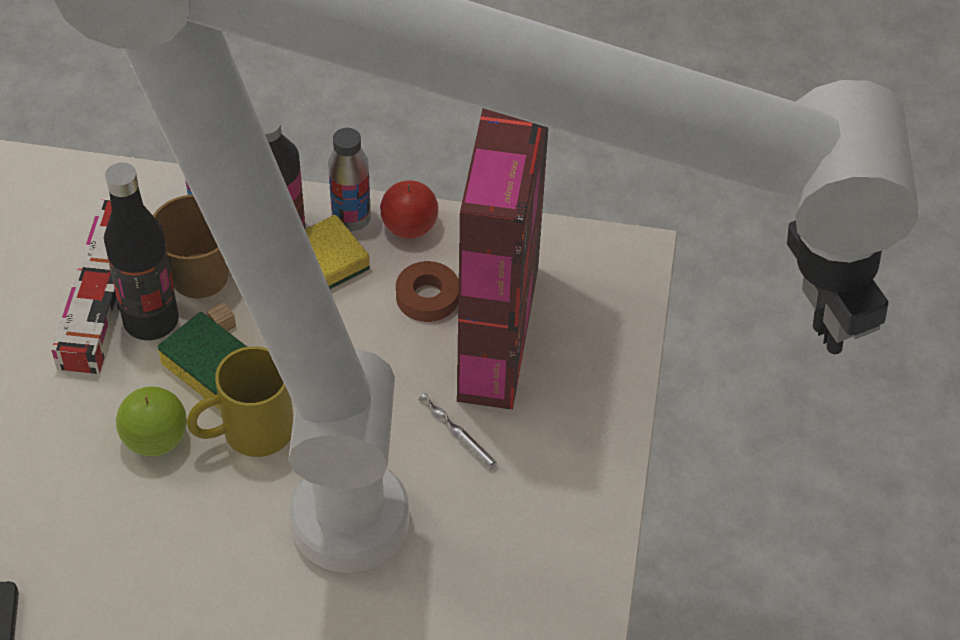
What is the depth value of the bottle at (138, 259)? (in meters) No need to be exact. Return JSON.
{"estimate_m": 1.8}

Report the point-to-point distance between the box at (498, 256) and the bottle at (138, 259). (in meters) No need to be exact. Return JSON.
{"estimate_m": 0.4}

Is pixel (745, 99) nearer the camera than the box at (498, 256), or is it the reverse? Return JSON.
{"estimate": "pixel (745, 99)"}

the camera and pixel (355, 193) more than 3 meters apart? Return JSON.
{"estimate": false}

Please tell me the depth of the mug at (248, 420) as seen from the camera. (in meters) No need to be exact. Return JSON.
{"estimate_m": 1.8}

How much distance separates the camera from pixel (279, 431)? (in meters) No need to be exact. Return JSON.
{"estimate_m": 1.8}

Given 3 meters, is pixel (416, 184) nearer the camera than that? Return JSON.
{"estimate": true}

